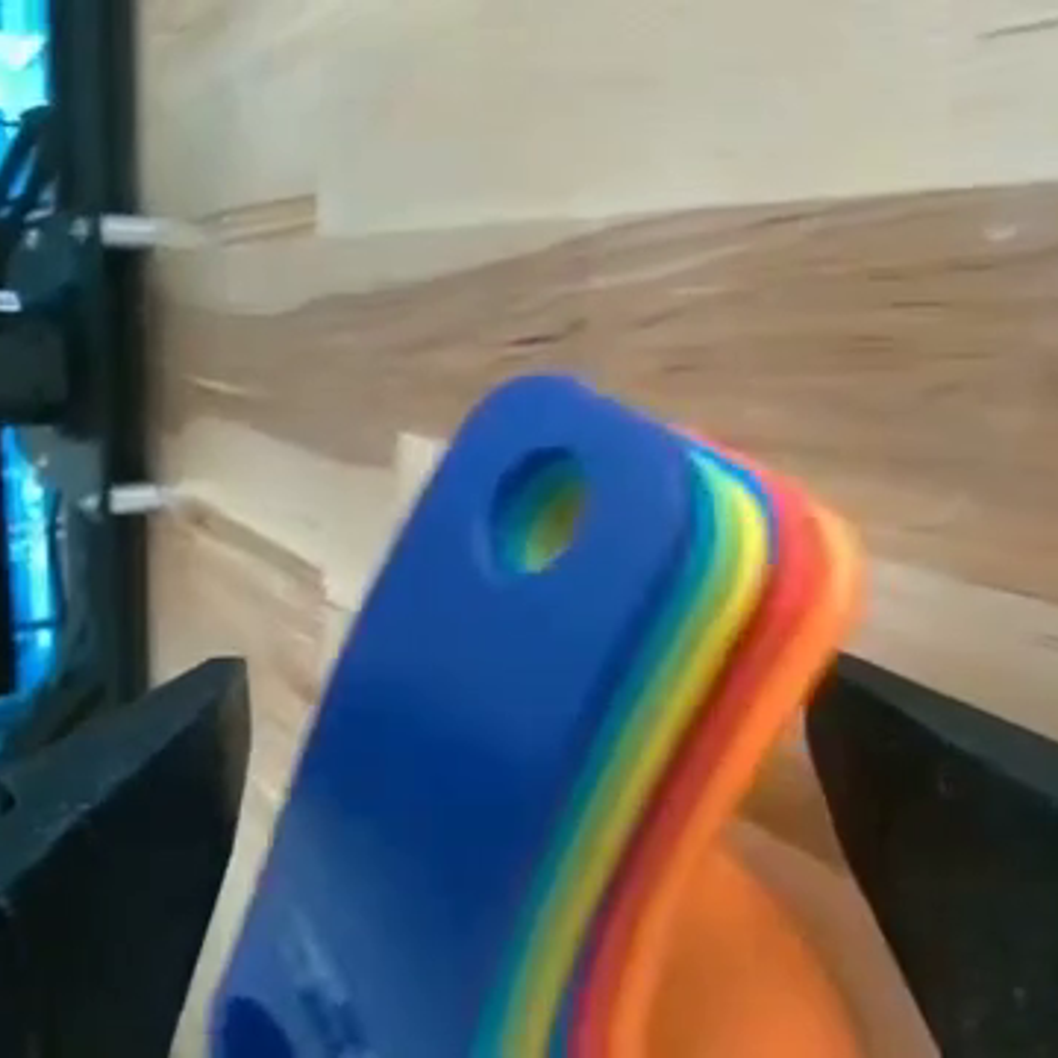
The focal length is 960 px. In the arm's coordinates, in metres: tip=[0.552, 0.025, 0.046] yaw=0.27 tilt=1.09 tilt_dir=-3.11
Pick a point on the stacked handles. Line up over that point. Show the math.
Stacked handles: pixel (580, 677)
Spot straight below the gripper: (541, 695)
Gap right in the picture ≈ 0.027 m
Gap up in the picture ≈ 0.011 m
Picture right, in the arm's axes = (cos(yaw), sin(yaw)) = (cos(0.27), sin(0.27)) = (0.964, 0.267)
Picture up, in the arm's axes = (-sin(yaw), cos(yaw)) = (-0.267, 0.964)
Move = gap right * picture right + gap up * picture up = 0.027 * (0.964, 0.267) + 0.011 * (-0.267, 0.964) = (0.023, 0.018) m
Target = tip + move = (0.552, 0.025) + (0.023, 0.018) = (0.575, 0.043) m
Distance to move = sqrt(0.023^2 + 0.018^2) = 0.029 m
Lined up to begin with (within 0.02 m)? 0.029 >= 0.02, so no
